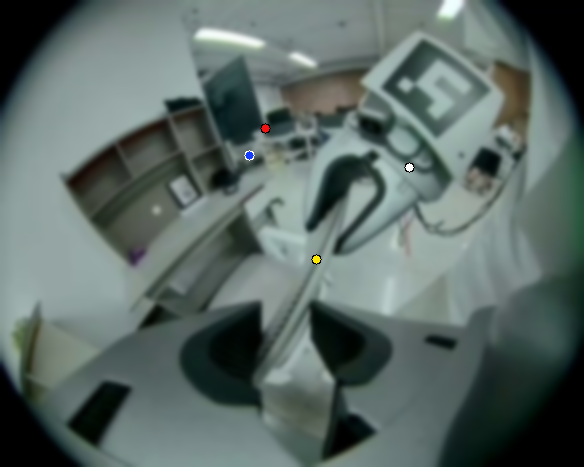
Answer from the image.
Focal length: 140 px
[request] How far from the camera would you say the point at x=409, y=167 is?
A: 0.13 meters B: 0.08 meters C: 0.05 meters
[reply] B
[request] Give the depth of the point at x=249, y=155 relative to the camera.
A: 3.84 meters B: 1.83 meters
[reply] A
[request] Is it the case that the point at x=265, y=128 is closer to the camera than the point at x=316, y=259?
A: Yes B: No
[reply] B
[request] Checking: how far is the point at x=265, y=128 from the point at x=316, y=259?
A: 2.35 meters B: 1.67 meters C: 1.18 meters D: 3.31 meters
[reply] D
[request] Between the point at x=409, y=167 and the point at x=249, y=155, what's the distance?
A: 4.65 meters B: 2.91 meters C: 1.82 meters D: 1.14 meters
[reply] A
